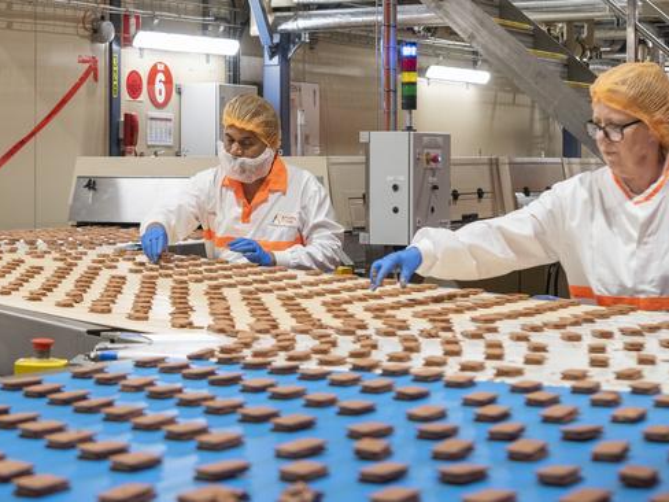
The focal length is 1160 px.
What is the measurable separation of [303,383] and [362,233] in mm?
4147

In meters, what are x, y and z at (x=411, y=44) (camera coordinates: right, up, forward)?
(0.42, 1.11, 6.22)

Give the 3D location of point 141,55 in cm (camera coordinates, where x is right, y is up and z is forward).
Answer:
(-172, 175, 1042)

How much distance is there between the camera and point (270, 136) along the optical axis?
518cm

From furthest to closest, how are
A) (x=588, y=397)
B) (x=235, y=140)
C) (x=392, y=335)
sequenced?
1. (x=235, y=140)
2. (x=392, y=335)
3. (x=588, y=397)

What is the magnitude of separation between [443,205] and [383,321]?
338 cm

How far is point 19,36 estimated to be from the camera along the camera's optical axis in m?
9.43

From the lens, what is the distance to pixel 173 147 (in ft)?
35.2

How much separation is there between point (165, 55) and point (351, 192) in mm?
4642

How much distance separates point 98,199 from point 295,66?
5.04m

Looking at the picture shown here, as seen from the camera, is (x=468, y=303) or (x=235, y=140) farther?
(x=235, y=140)

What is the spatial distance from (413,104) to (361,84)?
738cm

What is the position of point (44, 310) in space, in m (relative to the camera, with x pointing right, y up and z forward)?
(-0.79, -0.16, 3.19)

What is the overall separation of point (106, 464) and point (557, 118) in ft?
15.3

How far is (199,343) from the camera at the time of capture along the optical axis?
2580 millimetres

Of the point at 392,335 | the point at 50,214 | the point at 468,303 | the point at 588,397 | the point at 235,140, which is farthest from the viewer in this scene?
the point at 50,214

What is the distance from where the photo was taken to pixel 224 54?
35.9 feet

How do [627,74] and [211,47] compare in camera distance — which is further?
[211,47]

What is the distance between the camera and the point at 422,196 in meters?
6.05

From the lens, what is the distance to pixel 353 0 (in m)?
10.00

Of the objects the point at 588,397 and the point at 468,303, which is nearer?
the point at 588,397

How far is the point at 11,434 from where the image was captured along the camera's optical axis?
1751 millimetres

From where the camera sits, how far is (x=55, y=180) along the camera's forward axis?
9.72 m
